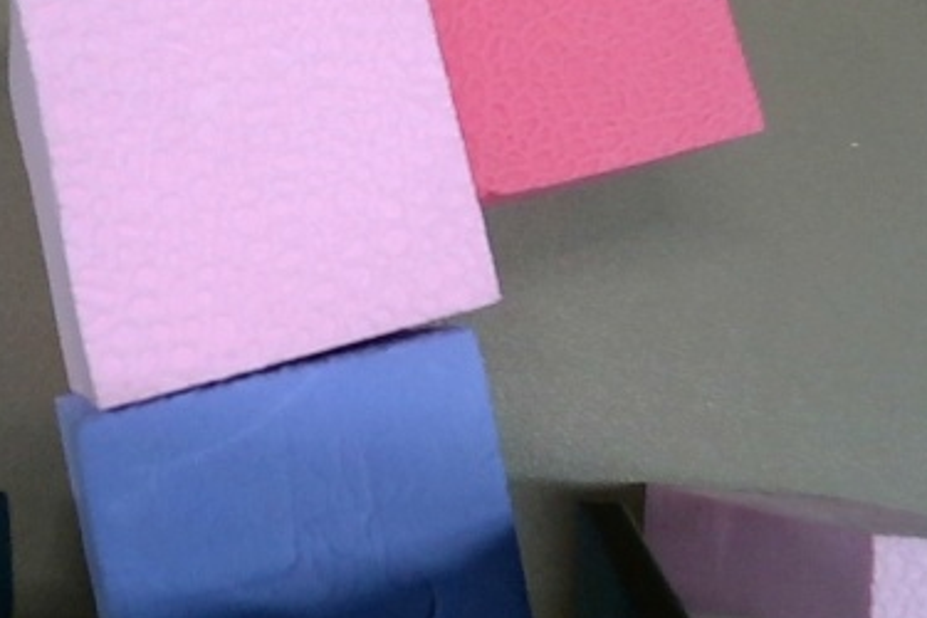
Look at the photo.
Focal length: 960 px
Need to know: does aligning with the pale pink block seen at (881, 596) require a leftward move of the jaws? no
